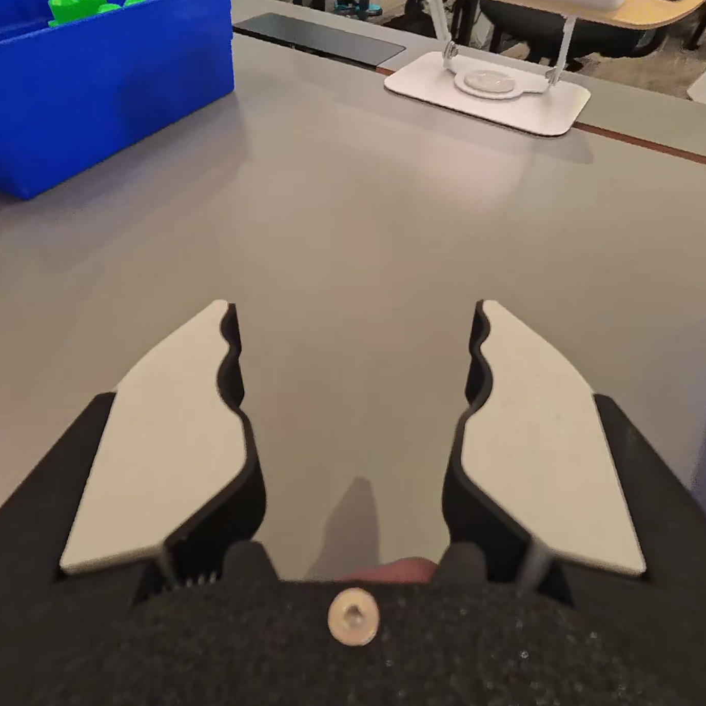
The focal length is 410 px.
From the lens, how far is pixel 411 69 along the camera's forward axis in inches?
20.38

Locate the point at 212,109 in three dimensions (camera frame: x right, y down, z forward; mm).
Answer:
(-152, -266, 435)

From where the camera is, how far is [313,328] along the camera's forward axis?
262 millimetres

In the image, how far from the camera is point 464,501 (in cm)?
7.3

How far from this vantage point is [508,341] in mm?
103

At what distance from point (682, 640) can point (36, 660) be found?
0.078 m

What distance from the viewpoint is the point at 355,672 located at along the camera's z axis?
47mm

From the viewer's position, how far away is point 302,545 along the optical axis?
7.39 inches

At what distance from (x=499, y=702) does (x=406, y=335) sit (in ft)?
0.730

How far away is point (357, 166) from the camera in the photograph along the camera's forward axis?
14.92 inches

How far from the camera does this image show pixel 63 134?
12.72 inches

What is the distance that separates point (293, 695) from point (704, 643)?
0.163 feet

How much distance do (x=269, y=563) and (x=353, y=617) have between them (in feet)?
0.046

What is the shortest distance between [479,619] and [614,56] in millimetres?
2004

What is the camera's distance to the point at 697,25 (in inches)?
113.58

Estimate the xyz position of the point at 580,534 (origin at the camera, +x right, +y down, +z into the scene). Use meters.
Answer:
(0.034, 0.027, 0.063)

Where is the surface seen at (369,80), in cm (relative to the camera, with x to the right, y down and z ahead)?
(2.1, -34.6, 50.2)
